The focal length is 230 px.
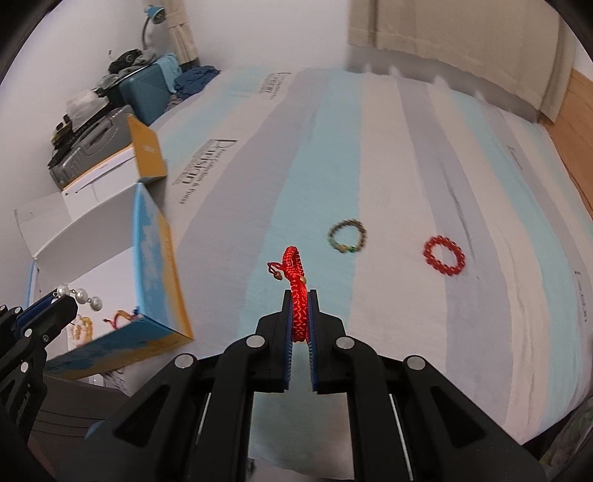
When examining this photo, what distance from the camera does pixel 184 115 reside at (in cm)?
72.3

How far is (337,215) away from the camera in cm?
38.6

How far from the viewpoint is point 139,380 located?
234 mm

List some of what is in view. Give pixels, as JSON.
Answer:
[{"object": "red braided bracelet", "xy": [297, 282]}]

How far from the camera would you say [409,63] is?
78.2cm

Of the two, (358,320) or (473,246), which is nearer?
(358,320)

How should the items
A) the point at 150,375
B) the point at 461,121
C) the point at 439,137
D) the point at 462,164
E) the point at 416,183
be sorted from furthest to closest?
1. the point at 461,121
2. the point at 439,137
3. the point at 462,164
4. the point at 416,183
5. the point at 150,375

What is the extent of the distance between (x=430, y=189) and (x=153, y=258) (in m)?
0.517

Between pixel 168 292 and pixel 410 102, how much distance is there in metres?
0.938

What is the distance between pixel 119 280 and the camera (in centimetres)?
32.0

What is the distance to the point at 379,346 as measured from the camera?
0.853 feet

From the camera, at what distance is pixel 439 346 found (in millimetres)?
251

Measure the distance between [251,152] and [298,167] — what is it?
137 millimetres

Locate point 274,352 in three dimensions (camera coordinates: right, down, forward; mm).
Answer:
(-10, 38, 73)

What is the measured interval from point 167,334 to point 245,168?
0.378 meters

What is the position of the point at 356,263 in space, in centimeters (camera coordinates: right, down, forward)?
(7.9, 3.2, 32.9)

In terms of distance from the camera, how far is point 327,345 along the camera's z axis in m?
0.075
